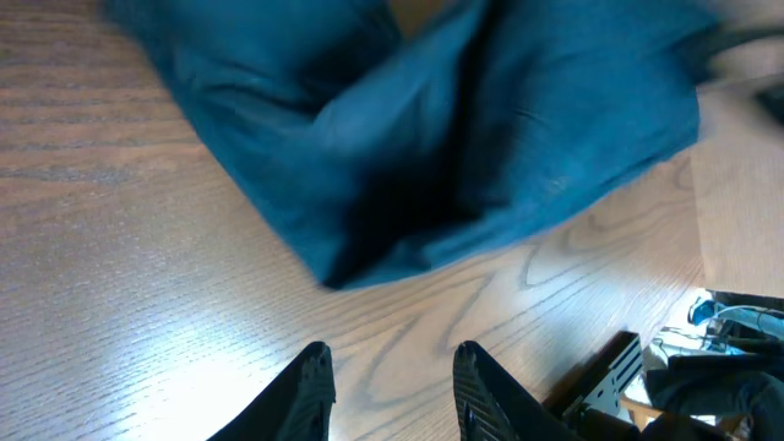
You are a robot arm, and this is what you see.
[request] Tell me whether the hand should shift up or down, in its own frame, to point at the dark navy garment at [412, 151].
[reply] down
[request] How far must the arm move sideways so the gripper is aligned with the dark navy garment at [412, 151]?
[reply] right: 1.5 centimetres
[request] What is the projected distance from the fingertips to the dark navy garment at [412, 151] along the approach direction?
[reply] around 27.2 centimetres
